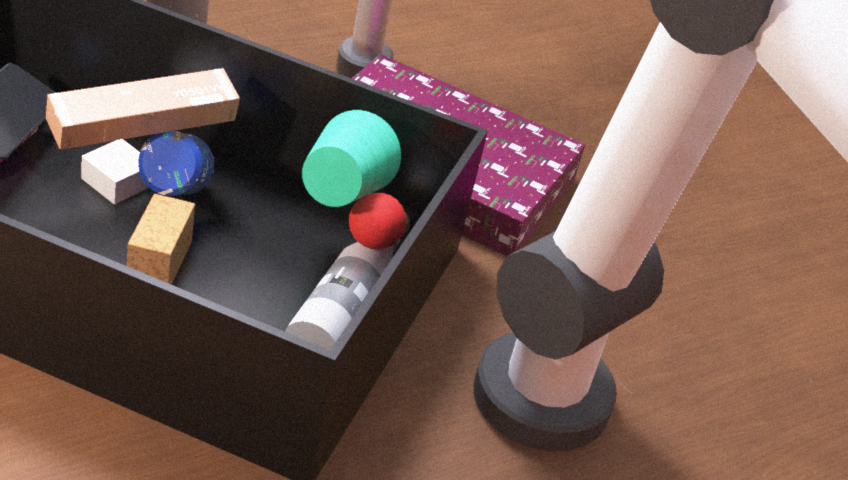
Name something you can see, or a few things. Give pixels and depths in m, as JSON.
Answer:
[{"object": "box", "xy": [162, 238], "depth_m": 1.469}, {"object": "cup", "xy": [351, 159], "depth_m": 1.439}]

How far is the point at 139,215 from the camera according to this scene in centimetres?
157.5

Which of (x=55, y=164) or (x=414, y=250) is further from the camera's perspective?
(x=55, y=164)

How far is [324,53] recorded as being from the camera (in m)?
1.89

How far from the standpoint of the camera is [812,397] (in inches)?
60.91

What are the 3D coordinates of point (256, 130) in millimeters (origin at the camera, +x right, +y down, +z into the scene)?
(-191, -125, 1632)

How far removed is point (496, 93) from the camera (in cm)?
189.0

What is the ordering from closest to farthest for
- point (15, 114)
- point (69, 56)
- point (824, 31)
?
point (824, 31), point (15, 114), point (69, 56)

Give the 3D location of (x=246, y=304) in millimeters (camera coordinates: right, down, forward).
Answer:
(-186, 68, 1498)

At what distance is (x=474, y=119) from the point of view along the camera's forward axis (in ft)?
5.70

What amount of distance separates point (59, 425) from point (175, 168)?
31.9 centimetres

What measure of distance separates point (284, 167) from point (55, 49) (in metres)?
0.31

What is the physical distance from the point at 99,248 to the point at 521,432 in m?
0.49

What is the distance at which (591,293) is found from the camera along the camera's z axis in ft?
4.26

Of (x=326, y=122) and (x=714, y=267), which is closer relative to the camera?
(x=326, y=122)

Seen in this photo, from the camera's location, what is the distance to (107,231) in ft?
5.07

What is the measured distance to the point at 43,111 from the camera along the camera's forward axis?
5.249 ft

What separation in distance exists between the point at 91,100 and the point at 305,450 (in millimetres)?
444
